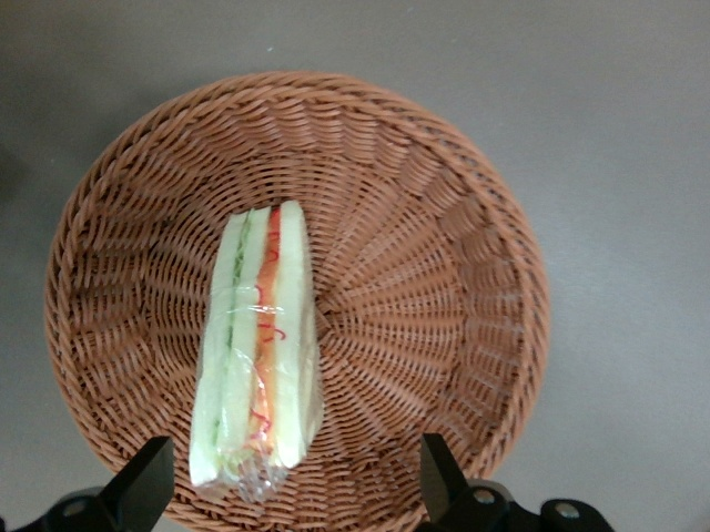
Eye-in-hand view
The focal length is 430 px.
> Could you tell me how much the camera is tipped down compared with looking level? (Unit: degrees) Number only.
80
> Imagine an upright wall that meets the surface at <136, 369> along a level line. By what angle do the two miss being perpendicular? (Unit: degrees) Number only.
59
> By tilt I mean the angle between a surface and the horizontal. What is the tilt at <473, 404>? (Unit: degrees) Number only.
62
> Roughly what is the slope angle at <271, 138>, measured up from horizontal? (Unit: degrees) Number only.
60
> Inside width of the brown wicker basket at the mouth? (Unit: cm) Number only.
26
